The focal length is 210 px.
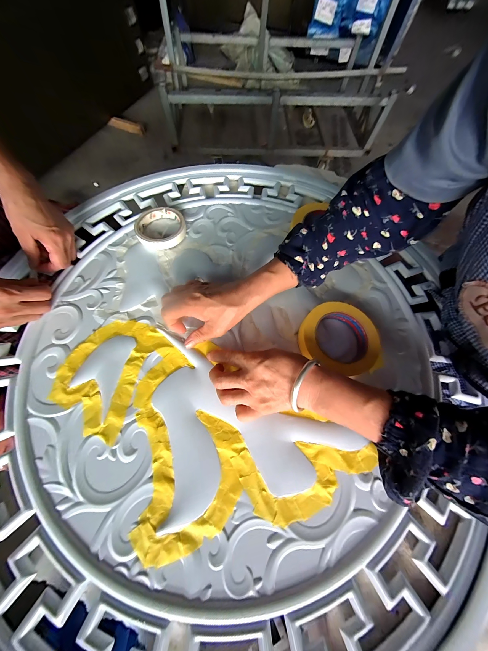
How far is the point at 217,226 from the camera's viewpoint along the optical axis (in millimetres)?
422

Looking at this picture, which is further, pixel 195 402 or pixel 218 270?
pixel 218 270

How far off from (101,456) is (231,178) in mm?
578

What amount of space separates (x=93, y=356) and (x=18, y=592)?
0.841 feet

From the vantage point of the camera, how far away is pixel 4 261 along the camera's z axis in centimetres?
36.0

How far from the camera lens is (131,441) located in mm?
275

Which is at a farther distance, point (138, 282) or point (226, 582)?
point (138, 282)

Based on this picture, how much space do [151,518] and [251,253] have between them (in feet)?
1.348

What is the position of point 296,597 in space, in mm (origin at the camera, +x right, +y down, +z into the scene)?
(56, 291, 224)

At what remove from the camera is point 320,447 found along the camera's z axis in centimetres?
27.7

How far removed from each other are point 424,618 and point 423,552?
57 millimetres

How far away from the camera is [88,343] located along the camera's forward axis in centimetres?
32.4

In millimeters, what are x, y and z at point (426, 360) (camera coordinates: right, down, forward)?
(289, 55, 332)

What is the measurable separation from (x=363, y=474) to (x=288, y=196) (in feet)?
1.721

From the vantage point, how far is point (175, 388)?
298 millimetres

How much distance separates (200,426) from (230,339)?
12.9cm

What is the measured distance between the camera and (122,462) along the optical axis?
0.873 feet

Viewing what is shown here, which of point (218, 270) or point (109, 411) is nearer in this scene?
point (109, 411)

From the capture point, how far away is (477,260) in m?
0.214

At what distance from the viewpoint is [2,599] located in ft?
0.724

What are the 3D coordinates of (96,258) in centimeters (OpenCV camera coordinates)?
(-27.3, -12.3, 38.6)
